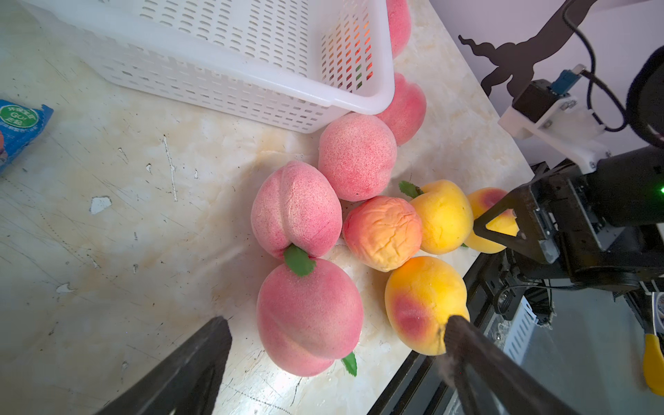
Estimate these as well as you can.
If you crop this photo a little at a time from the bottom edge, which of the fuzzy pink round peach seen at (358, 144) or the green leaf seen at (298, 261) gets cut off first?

the green leaf

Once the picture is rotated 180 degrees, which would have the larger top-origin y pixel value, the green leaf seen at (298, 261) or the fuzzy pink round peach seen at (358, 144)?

the fuzzy pink round peach

